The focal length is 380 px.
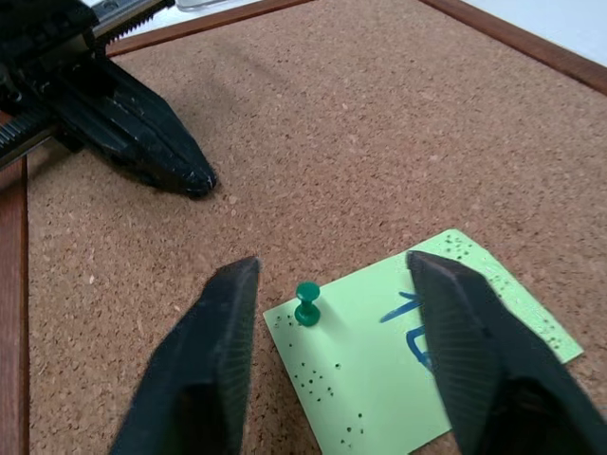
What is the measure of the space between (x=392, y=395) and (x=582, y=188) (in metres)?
0.111

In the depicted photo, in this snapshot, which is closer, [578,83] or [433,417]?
[433,417]

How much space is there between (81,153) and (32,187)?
26 millimetres

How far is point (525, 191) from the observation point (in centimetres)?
14.2

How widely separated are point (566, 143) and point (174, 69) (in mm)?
208

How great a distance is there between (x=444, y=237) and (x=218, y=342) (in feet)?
0.299

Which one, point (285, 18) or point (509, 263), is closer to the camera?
point (509, 263)

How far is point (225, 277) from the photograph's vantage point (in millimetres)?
98

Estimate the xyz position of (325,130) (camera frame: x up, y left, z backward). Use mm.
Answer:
(46, -12, -174)

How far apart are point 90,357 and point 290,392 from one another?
6.3cm

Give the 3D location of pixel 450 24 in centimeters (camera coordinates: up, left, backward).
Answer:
(12.9, -9.4, -23.2)

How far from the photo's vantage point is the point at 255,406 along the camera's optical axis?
3.99 inches

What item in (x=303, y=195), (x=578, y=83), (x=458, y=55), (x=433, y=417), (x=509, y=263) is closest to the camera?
(x=433, y=417)

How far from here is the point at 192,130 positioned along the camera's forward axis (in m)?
0.181

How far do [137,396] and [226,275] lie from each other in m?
0.040

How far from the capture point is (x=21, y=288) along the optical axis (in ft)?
0.418

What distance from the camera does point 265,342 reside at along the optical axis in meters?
0.112

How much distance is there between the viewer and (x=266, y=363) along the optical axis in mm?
108

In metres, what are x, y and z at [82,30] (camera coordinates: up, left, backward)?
(0.076, 0.084, -0.141)

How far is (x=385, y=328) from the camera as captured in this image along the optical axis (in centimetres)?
11.2

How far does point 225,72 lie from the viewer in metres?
0.214

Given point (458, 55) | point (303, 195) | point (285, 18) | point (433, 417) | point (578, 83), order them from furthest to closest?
point (285, 18)
point (458, 55)
point (578, 83)
point (303, 195)
point (433, 417)

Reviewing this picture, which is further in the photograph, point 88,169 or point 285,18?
point 285,18
